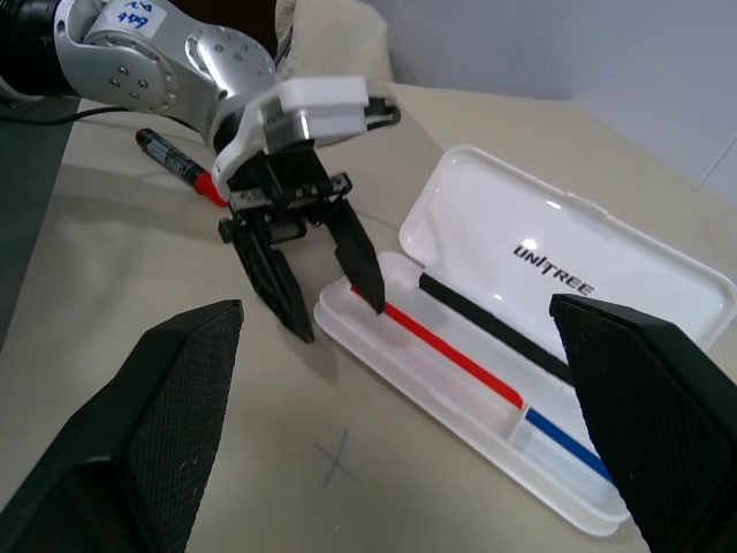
Find the distance between the point at (511, 264) and the camera.
0.308 m
Which is the far one, the point at (191, 234) or the point at (608, 273)?
the point at (191, 234)
camera to the point at (517, 401) longer than camera to the red marker at (180, 163)?
no
Please tell me the depth of the point at (143, 400) as seen from the camera.
0.061 m
Estimate the true distance between the point at (352, 220) and the point at (143, 400).
0.233 m
